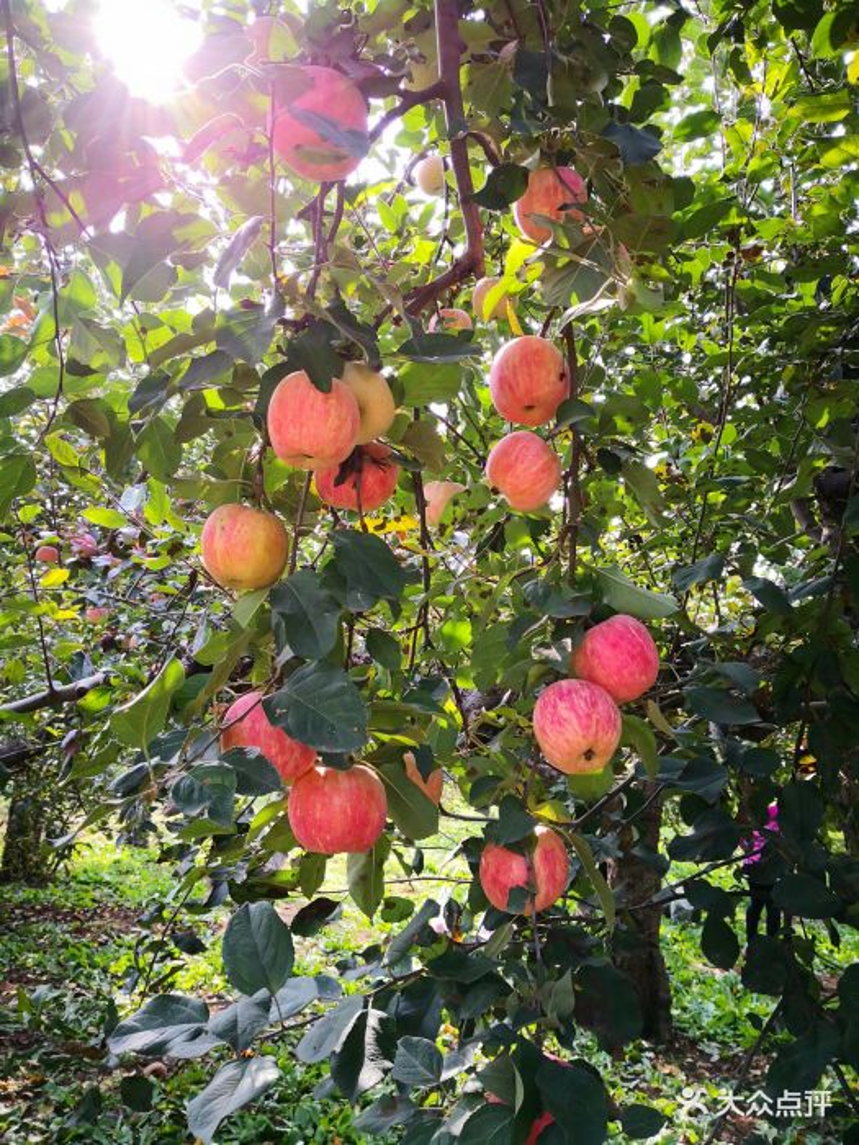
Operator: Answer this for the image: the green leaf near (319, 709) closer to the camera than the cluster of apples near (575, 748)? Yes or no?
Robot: yes
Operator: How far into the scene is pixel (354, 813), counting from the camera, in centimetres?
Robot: Depth: 85.2 cm.
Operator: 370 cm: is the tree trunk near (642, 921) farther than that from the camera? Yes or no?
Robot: no
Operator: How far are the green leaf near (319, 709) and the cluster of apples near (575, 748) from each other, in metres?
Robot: Approximately 0.269 m.
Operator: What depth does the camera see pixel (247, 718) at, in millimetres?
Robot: The camera is 902 mm from pixel (247, 718).
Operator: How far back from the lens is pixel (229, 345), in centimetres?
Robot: 70.9 cm.
